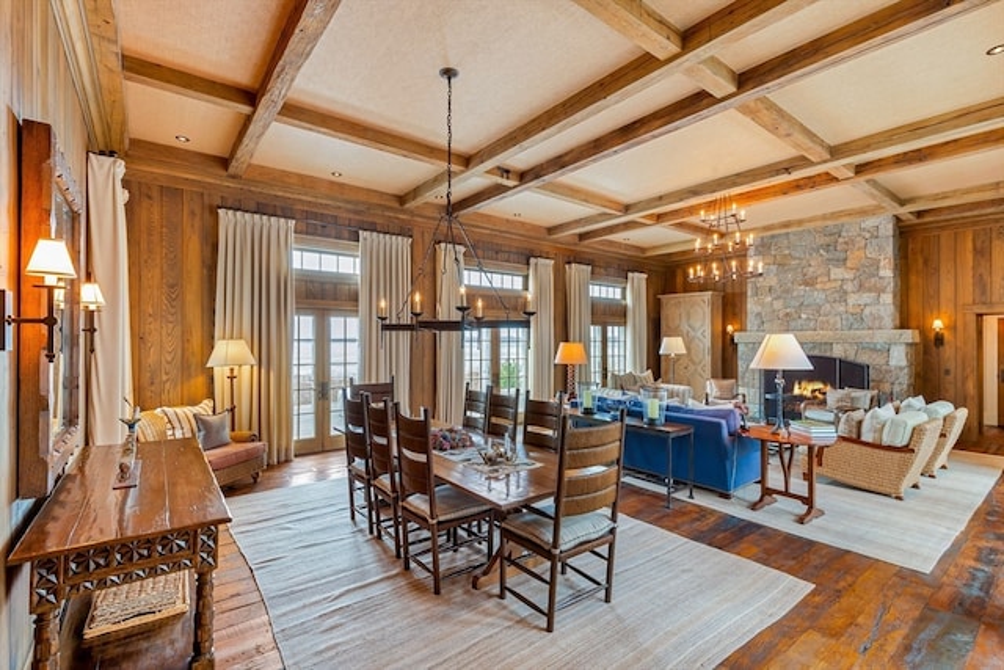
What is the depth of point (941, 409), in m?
5.010
